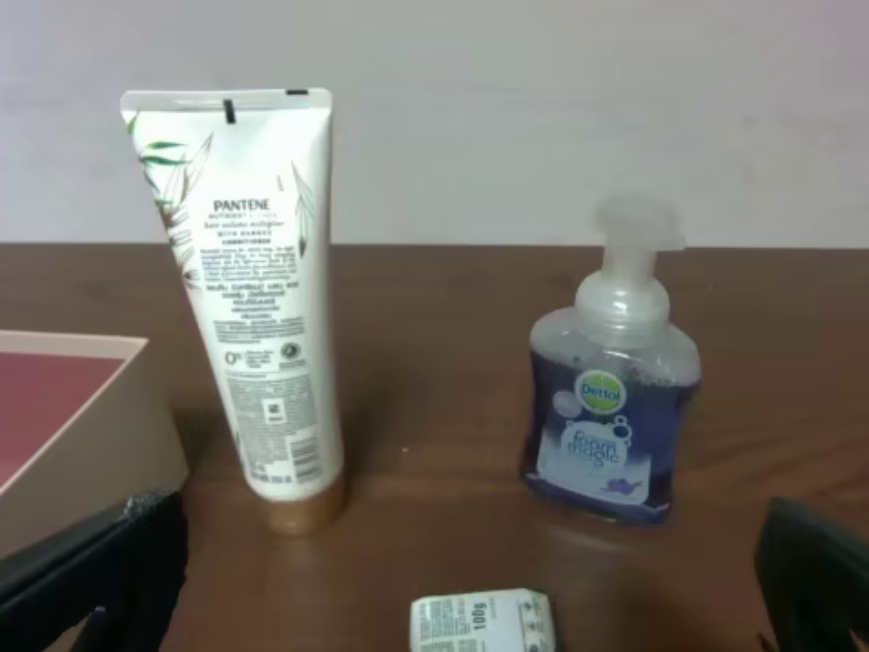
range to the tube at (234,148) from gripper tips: 18.1 cm.
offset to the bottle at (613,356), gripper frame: 6.7 cm right, 5.4 cm down and 16.9 cm forward.
